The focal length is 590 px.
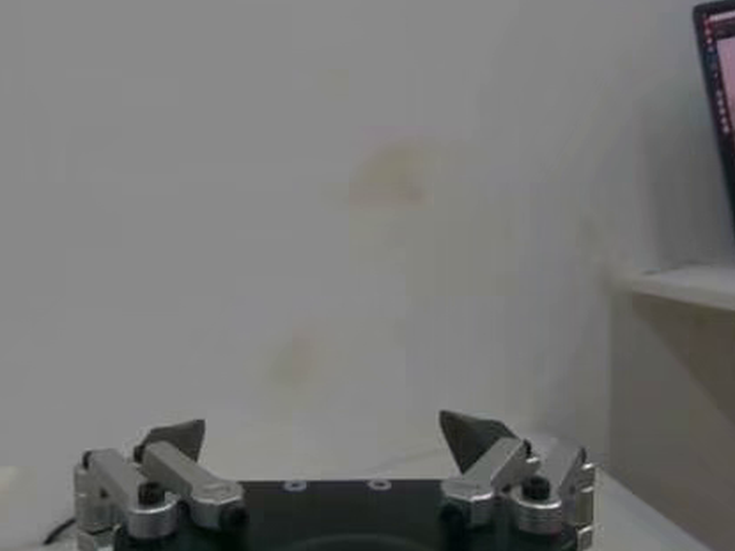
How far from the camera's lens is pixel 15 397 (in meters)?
0.597

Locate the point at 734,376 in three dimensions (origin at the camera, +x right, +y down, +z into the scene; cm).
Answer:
(44.5, 12.5, 76.5)

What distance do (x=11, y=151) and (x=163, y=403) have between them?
31.6 centimetres

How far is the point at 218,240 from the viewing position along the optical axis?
2.057 feet

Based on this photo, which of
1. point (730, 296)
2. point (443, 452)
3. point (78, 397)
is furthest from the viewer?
point (443, 452)

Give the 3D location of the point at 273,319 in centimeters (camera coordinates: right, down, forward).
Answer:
(-10.7, 5.0, 64.6)

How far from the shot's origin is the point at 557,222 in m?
0.705

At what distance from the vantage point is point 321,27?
0.632 m

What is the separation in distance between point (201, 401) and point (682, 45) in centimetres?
68.6

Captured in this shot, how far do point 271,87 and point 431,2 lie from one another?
7.78 inches

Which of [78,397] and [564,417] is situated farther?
[564,417]

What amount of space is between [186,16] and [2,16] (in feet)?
0.621

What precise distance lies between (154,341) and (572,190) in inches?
19.90

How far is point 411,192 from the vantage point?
0.666 metres

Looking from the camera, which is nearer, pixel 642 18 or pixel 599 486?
pixel 599 486

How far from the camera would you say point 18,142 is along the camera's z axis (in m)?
0.578

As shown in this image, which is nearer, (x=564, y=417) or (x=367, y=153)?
(x=367, y=153)

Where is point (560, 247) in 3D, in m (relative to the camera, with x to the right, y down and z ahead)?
(0.220, -0.032, 0.708)

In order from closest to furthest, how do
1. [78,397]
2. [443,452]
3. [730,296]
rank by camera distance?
[730,296] → [78,397] → [443,452]

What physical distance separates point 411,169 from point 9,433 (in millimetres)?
537

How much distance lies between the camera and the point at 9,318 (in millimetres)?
590

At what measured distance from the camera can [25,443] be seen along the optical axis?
603 mm

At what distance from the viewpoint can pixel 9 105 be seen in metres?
0.573
